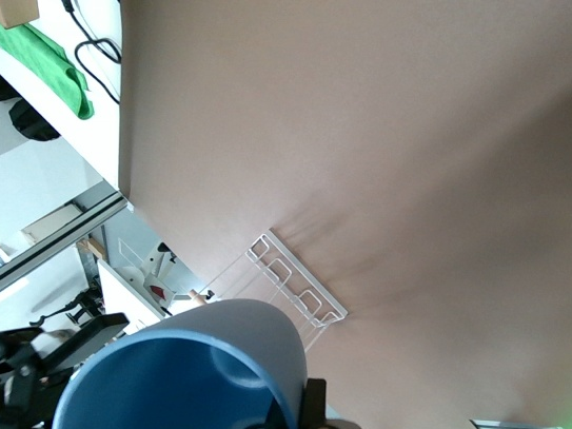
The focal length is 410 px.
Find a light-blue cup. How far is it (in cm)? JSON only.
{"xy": [205, 371], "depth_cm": 20.9}
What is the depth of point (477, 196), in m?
0.449
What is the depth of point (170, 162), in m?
0.848
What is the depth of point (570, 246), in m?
0.420
